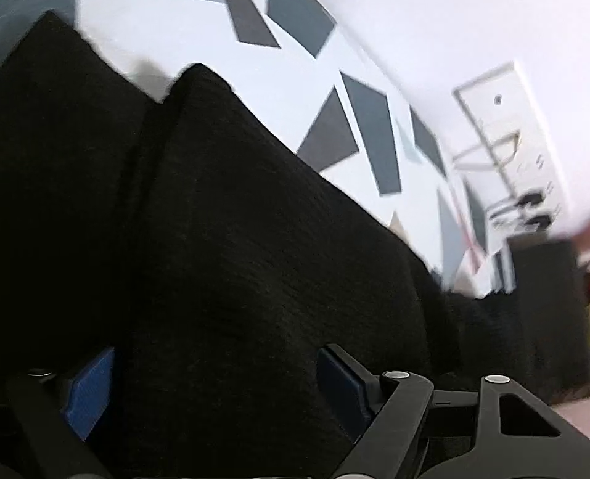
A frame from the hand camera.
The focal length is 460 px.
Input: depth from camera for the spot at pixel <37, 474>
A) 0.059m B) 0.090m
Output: A) 0.059m
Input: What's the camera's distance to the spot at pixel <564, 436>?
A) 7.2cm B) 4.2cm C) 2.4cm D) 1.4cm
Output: A) 7.2cm
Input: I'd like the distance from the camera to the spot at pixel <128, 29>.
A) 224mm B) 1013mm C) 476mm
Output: A) 224mm
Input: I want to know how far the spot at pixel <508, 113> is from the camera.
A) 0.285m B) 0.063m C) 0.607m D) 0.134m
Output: C) 0.607m
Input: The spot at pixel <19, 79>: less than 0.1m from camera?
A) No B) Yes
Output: A) No
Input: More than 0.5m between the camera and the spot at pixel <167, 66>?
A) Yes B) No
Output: B) No
